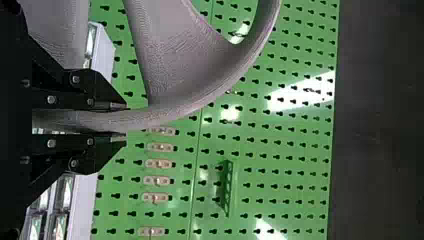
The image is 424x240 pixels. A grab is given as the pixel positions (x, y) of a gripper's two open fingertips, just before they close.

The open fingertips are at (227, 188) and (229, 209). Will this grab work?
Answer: No

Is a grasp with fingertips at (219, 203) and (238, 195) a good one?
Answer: Yes

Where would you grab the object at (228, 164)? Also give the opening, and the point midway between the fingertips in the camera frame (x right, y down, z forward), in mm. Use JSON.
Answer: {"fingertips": [[219, 186], [239, 186]], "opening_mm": 63, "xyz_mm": [50, 196, 656]}

